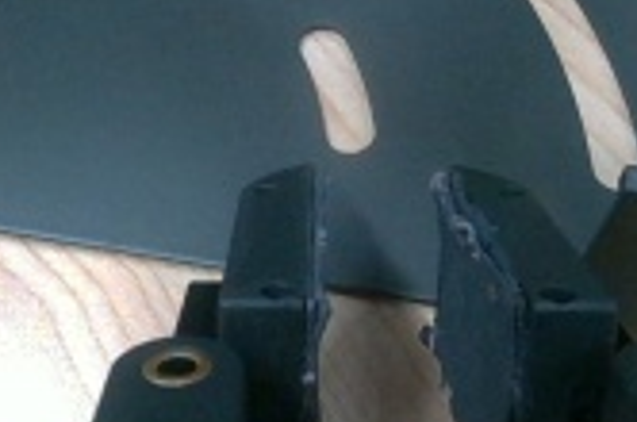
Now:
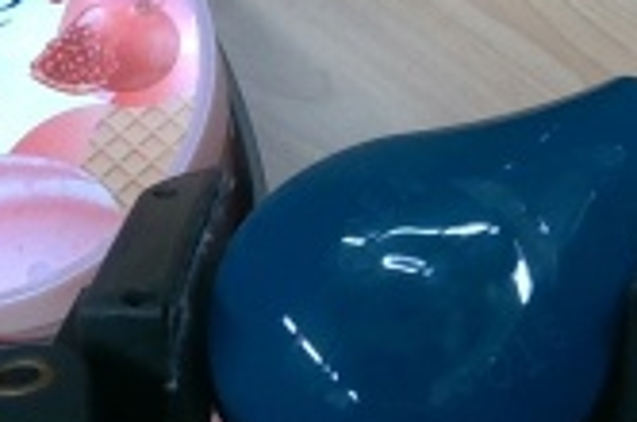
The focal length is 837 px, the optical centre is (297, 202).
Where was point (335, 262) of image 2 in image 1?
moved
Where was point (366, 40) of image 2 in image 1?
out of view
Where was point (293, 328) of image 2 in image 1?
out of view
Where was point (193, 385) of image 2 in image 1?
on the gripper
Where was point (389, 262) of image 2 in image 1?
out of view
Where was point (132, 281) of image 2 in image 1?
on the gripper
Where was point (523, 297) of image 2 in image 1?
out of view
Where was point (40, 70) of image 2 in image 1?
out of view
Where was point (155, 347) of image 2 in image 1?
on the gripper
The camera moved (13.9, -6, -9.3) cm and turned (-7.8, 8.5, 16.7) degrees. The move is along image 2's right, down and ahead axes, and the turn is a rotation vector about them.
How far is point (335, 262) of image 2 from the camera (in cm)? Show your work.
Match in image 1: it moved, so can't triangulate
Estimated depth ≈ 8.4 cm
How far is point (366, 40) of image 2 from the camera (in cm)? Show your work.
Match in image 1: out of view, so can't triangulate
Estimated depth ≈ 24.7 cm
